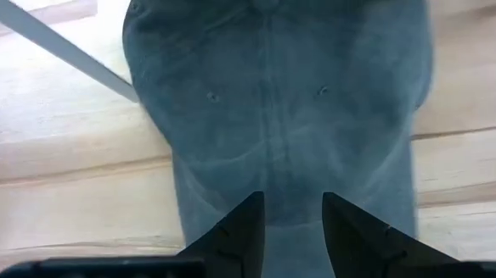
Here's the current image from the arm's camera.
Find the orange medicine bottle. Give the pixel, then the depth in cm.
Orange medicine bottle not found
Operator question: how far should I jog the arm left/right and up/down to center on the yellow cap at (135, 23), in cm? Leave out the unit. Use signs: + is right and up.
Not in view
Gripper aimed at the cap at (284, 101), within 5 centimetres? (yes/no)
Yes
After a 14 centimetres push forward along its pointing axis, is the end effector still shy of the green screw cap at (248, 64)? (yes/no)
Not in this picture
